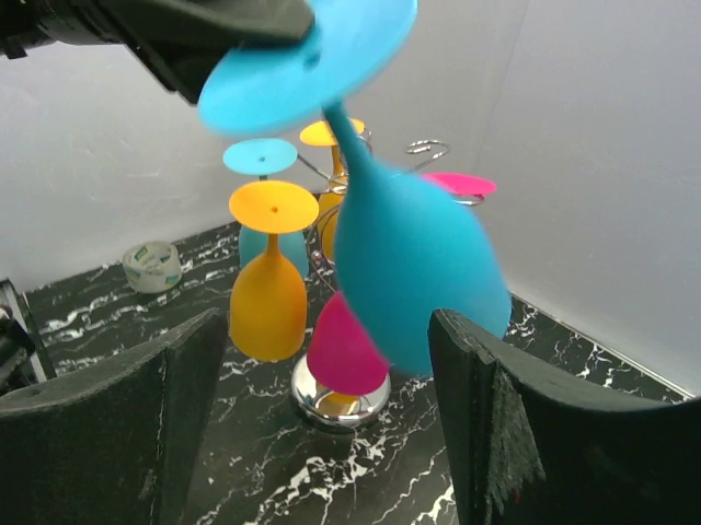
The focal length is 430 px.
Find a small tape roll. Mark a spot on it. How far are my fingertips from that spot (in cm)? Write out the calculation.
Where the fingertips would meet: pixel (327, 315), depth ~ 14.9 cm
Small tape roll: pixel (151, 266), depth ~ 78.3 cm
Ahead = object depth - fingertip depth = 78.3 - 14.9 = 63.4 cm
Right of the fingertips ~ -35.6 cm
Down from the fingertips ~ -1.7 cm
Distance = sqrt(ahead**2 + right**2 + down**2) = sqrt(63.4**2 + (-35.6)**2 + (-1.7)**2) = 72.7 cm
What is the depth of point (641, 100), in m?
0.591
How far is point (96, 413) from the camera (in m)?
0.070
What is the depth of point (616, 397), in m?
0.068
